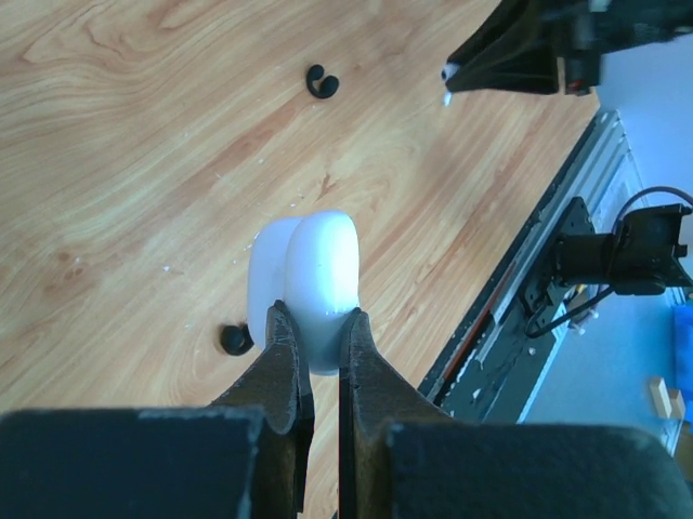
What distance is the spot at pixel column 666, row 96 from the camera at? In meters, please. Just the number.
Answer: 0.70
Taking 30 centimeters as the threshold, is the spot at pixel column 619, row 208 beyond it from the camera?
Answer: yes
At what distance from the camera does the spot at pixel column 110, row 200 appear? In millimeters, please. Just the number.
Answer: 275
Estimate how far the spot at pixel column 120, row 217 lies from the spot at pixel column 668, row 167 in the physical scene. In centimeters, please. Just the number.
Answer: 82
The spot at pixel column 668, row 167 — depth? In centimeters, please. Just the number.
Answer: 76
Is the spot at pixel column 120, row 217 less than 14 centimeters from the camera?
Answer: no
